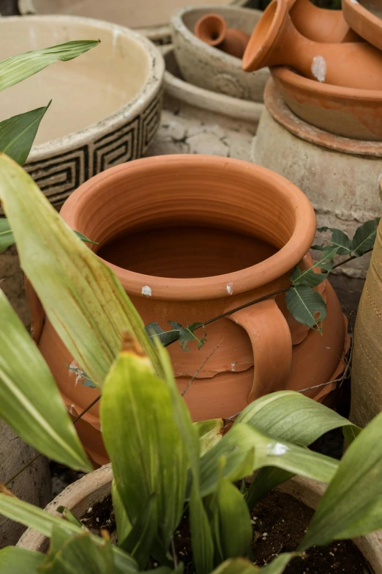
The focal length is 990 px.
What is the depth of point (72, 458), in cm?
98.4
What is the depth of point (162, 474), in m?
1.056
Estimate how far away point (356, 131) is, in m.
1.589
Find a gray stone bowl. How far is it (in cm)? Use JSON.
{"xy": [212, 58], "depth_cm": 204.2}
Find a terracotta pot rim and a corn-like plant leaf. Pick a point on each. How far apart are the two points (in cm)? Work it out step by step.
Terracotta pot rim: pixel (214, 281), depth ~ 131.6 cm
Corn-like plant leaf: pixel (144, 440), depth ~ 103.0 cm
Offset across the image ~ 18.5 cm
Depth offset = 131.6 - 103.0 = 28.6 cm
Total distance = sqrt(offset across the image**2 + depth offset**2) = sqrt(18.5**2 + 28.6**2) = 34.1 cm
